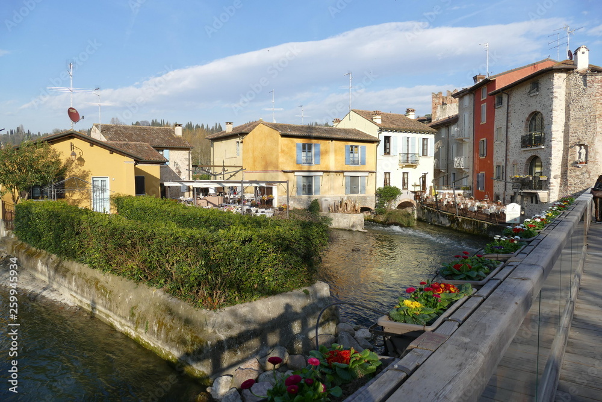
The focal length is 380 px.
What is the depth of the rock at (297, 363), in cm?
673.8
